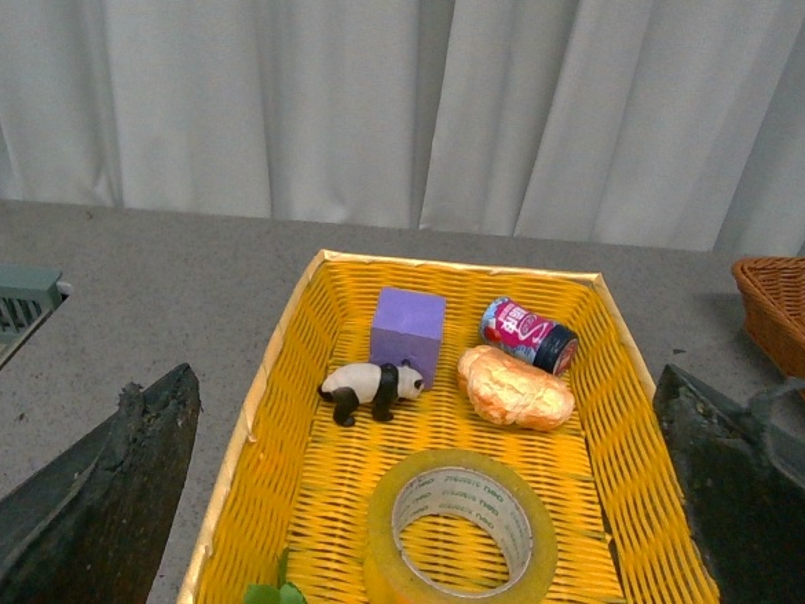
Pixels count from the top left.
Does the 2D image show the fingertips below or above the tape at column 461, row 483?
above
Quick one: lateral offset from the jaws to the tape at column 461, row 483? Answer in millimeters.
50 millimeters right
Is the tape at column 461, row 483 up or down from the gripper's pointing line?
down
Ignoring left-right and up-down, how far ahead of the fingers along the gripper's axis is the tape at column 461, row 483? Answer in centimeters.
16.8 centimeters
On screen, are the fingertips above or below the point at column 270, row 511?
above
